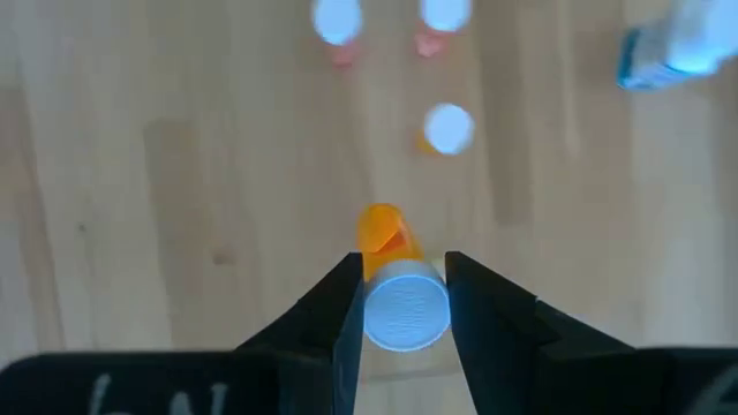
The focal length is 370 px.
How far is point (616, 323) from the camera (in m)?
0.33
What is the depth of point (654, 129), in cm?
32.3
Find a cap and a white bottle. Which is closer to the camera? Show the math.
Cap: pixel (406, 304), depth ≈ 9.6 cm
White bottle: pixel (677, 50), depth ≈ 25.6 cm
Depths: 9.6 < 25.6
Answer: cap
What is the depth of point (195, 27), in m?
0.31
